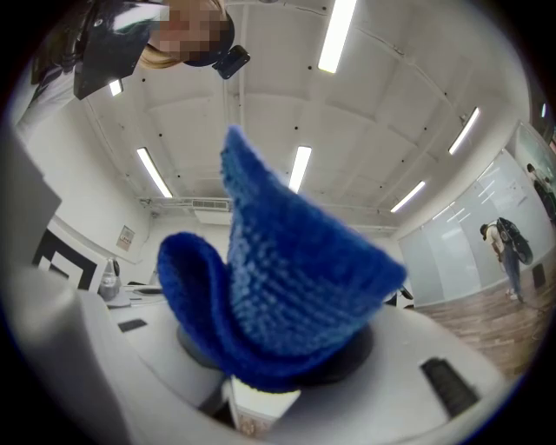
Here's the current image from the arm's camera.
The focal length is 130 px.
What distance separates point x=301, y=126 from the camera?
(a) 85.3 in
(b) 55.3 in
a
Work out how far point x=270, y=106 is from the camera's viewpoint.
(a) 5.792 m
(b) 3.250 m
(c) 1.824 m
c
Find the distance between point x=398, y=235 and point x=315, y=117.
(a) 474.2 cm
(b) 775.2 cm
a
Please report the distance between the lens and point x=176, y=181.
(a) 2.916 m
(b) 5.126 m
a
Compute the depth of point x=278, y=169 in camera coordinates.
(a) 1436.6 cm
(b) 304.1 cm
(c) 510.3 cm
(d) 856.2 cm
b
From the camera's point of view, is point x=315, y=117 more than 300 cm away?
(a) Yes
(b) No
b
